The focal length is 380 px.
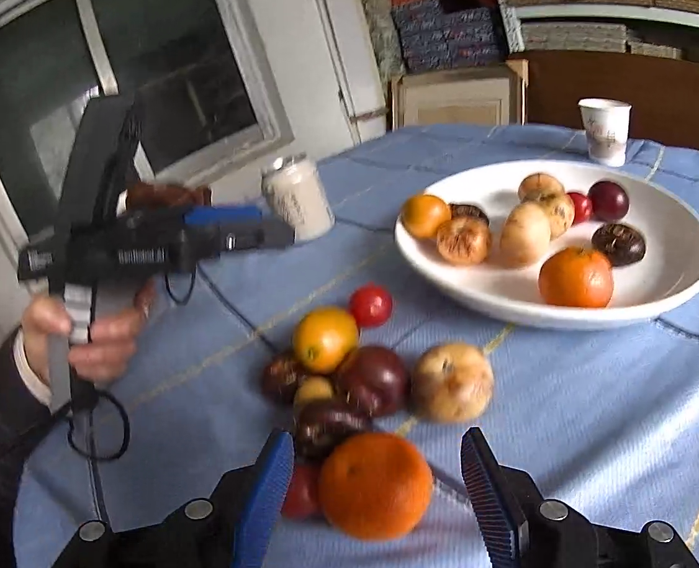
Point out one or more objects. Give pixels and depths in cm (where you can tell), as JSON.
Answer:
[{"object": "yellow-orange fruit", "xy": [324, 340], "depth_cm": 20.2}, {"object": "pale apple", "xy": [452, 380], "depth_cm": 17.0}, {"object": "white drink can", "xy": [297, 197], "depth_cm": 39.2}, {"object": "paper cup", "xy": [604, 131], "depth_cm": 38.7}, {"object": "big orange", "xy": [375, 486], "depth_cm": 12.7}, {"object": "white oval plate", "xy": [681, 283]}]

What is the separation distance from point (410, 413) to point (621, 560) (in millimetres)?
148

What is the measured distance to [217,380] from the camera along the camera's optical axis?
26.4 centimetres

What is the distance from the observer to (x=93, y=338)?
20.5 centimetres

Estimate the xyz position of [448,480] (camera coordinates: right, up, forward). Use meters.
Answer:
(0.045, -0.088, 0.153)

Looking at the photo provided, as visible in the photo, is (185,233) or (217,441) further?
(217,441)

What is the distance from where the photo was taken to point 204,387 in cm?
26.1

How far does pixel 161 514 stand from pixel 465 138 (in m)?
0.684

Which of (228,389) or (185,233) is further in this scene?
(228,389)

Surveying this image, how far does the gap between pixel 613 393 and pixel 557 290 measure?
0.215ft

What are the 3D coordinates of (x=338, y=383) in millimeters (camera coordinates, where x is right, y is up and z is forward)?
(-6, -52, 195)

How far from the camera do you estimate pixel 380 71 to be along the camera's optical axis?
5.262 feet

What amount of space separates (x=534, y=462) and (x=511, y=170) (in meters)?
0.307

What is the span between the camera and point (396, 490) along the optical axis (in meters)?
0.125

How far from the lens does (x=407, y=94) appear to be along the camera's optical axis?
1554 mm

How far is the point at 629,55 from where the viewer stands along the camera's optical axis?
81.4 centimetres

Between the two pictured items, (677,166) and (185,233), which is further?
(677,166)

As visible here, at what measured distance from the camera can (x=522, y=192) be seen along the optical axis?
320 mm
